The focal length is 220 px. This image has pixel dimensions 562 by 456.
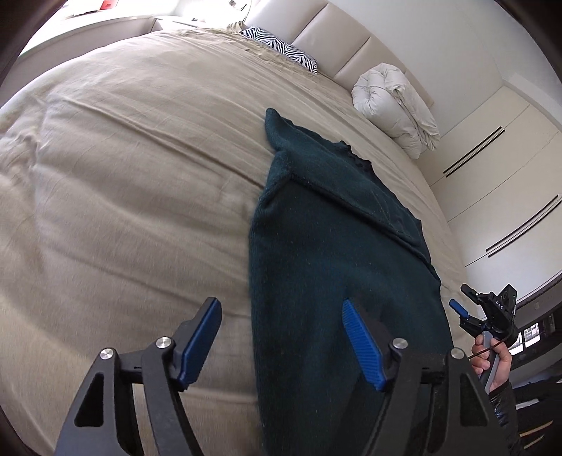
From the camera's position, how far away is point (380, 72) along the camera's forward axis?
109.0cm

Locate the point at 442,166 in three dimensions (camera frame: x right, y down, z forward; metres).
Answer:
(1.846, -0.883, 1.846)

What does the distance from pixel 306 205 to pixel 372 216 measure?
0.158m

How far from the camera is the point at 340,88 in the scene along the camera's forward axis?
1342 mm

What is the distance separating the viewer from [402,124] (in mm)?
1113

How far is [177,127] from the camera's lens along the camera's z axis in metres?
0.193

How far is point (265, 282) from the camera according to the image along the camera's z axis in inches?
6.54

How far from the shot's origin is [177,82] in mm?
237

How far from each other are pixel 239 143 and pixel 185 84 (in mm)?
158

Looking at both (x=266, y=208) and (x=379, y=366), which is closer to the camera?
(x=379, y=366)

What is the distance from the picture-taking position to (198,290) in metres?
0.138

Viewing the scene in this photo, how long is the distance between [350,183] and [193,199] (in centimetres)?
27.6

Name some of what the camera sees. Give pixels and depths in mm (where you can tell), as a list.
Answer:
- dark teal knitted sweater (316,246): 224 mm
- rolled white duvet (397,105): 1028 mm
- beige bed (122,175): 136 mm
- padded headboard (337,39)
- zebra-print pillow (281,49)

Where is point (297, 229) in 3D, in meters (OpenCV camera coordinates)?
(0.016, -0.014, 0.219)

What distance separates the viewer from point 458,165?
1644mm

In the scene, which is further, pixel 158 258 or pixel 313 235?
pixel 313 235

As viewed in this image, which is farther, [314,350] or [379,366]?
[314,350]

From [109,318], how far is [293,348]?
0.431 ft
